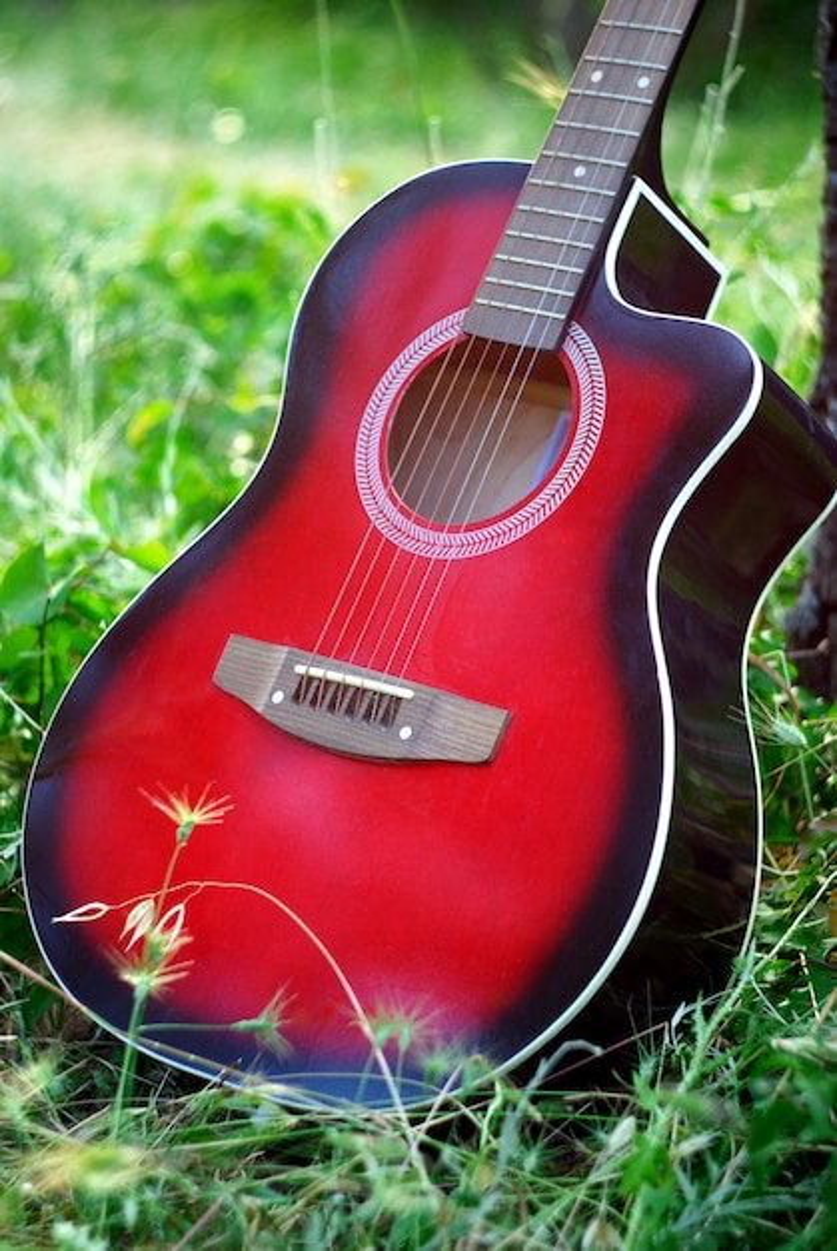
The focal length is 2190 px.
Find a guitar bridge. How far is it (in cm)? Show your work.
Pixel: (356, 706)
Endpoints: (216, 668), (498, 744)
Apparent span = sqrt((498 - 216)^2 + (744 - 668)^2) = 292 px
True span: about 15.2 cm
Depth = focal length * true span / apparent span = 2190 * 15.2 / 292 = 114.0 cm
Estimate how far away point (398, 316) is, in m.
1.250
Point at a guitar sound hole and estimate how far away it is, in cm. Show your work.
Pixel: (478, 432)
Endpoints: (404, 502), (558, 358)
Apparent span = sqrt((558 - 404)^2 + (502 - 358)^2) = 211 px
True span: about 12.0 cm
Depth = focal length * true span / apparent span = 2190 * 12.0 / 211 = 124.5 cm
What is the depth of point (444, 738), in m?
1.113
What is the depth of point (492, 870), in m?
1.085
